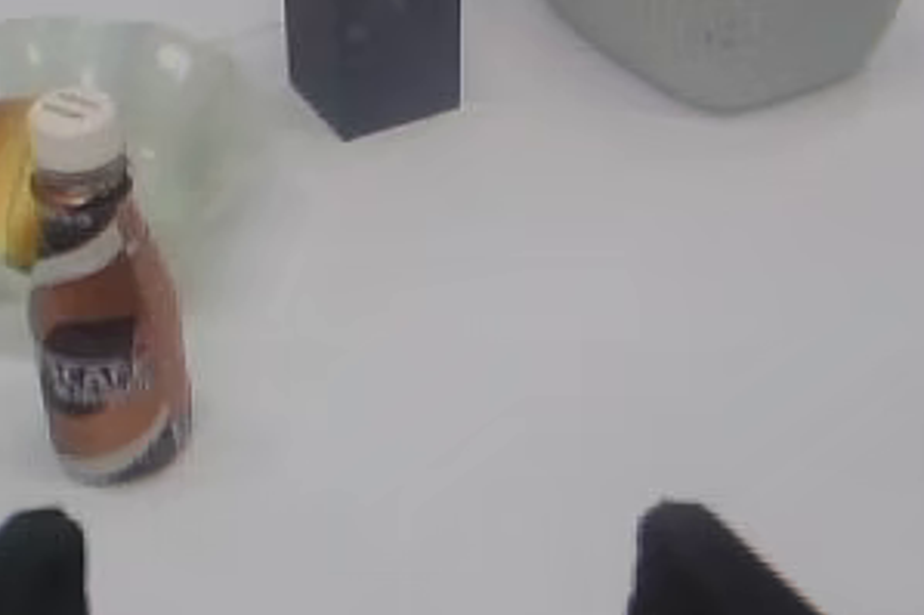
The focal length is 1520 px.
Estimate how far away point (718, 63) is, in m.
0.785
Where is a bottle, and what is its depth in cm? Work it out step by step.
Pixel: (103, 295)
Edges: (32, 295), (169, 272)
Size in the image = √((169 - 32)² + (295 - 272)²) = 139 px
Actual size ≈ 5.0 cm
Depth = focal length · actual size / size in the image = 1520 · 5.0 / 139 = 54.7 cm
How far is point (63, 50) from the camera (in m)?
0.796
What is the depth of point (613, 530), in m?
0.576
